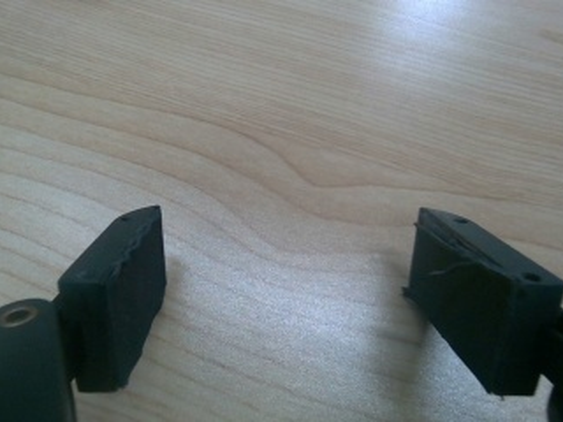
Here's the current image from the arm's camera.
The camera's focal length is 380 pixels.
the spot at pixel [280, 400] distance to camera: 0.095 m
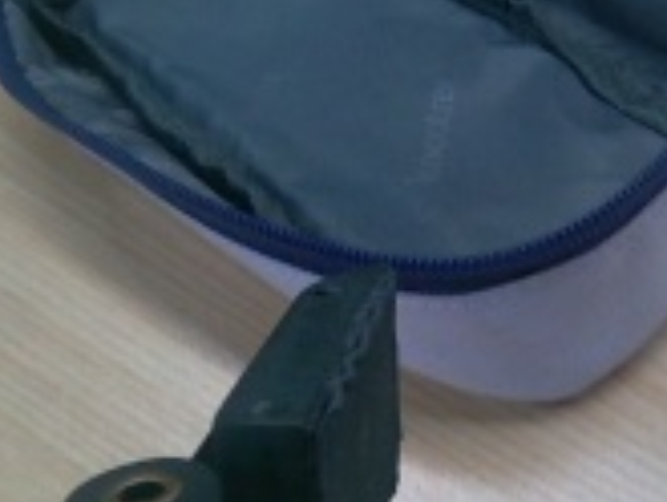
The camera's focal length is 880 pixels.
the spot at pixel [515, 50] distance to camera: 0.235 m
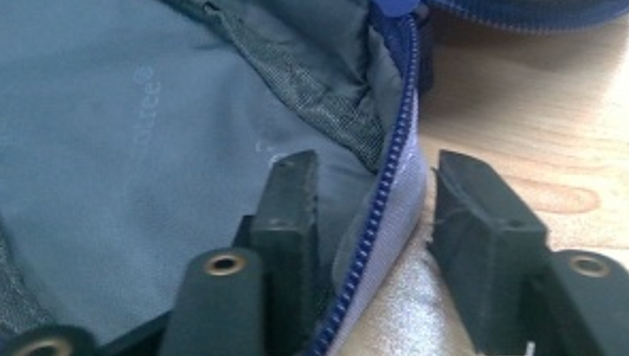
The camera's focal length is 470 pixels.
the spot at pixel [581, 77] distance to camera: 0.128 m
